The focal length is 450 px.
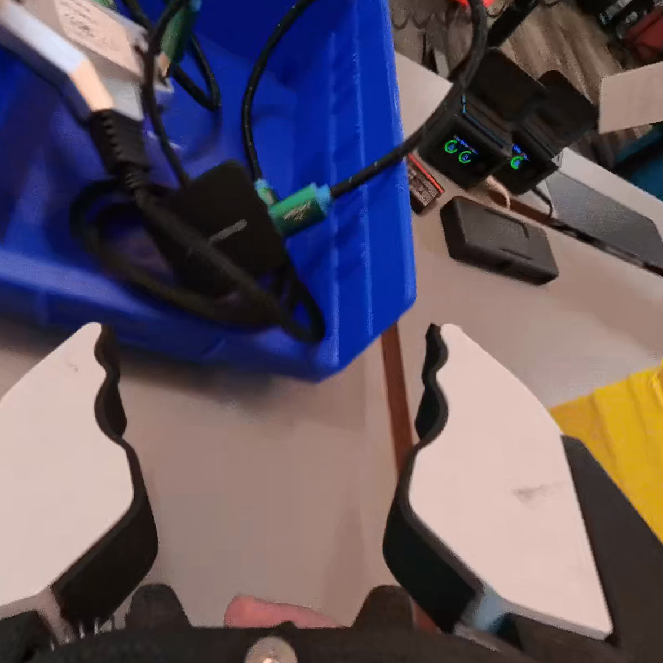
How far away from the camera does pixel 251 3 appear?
33.7 cm

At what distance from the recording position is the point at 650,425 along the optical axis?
0.32m

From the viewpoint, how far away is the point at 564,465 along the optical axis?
8.5 cm

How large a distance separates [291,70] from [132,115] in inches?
9.19

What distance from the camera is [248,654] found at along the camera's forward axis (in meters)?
0.05

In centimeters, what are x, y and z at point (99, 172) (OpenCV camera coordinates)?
(-14.0, -9.5, 25.7)

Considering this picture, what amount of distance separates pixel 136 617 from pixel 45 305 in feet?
0.52

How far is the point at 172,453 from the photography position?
0.22 meters

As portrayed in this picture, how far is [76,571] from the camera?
57 mm

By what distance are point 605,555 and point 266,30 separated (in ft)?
1.30

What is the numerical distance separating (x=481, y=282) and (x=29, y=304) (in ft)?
1.21

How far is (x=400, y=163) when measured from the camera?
9.51 inches

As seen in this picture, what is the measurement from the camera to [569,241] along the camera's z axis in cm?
57.2

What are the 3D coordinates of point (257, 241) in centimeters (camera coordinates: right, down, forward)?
(-4.1, -4.7, 23.6)

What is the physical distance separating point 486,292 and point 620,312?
22.5 centimetres

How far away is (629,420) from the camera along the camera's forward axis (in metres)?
0.33

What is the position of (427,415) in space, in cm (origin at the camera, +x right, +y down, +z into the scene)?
(2.0, 1.9, 10.4)
